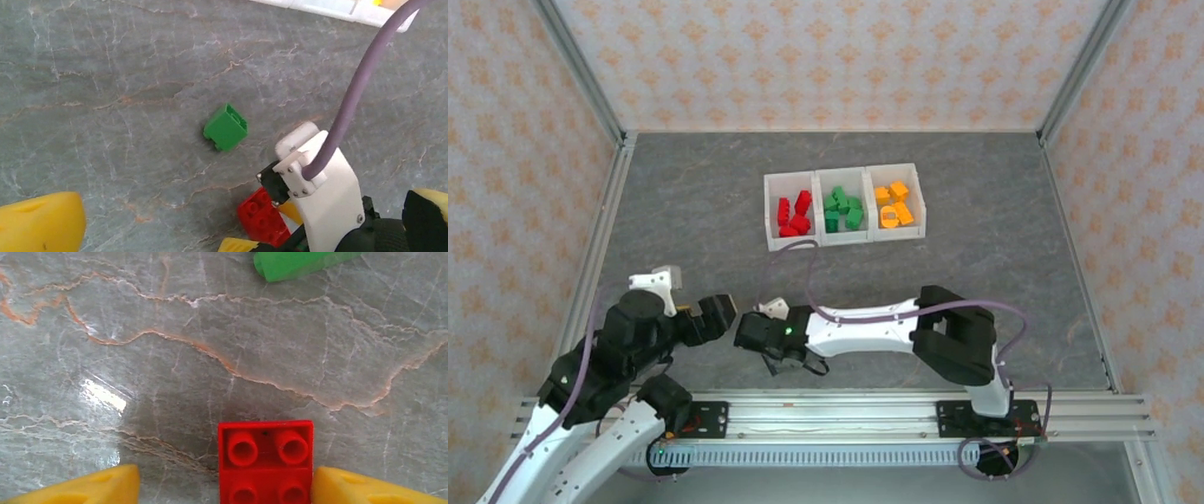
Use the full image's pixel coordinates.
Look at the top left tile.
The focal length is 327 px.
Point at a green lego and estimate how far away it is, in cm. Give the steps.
Pixel: (225, 128)
Endpoints: (213, 117), (238, 142)
Span in pixels = sqrt((238 - 213)^2 + (142 - 117)^2) = 35 px
Real span ≈ 3.5 cm
Depth = focal length * real span / span in pixels = 327 * 3.5 / 35 = 32.7 cm
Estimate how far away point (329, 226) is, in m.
0.197
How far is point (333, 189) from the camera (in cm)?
20.0
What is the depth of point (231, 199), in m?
0.312
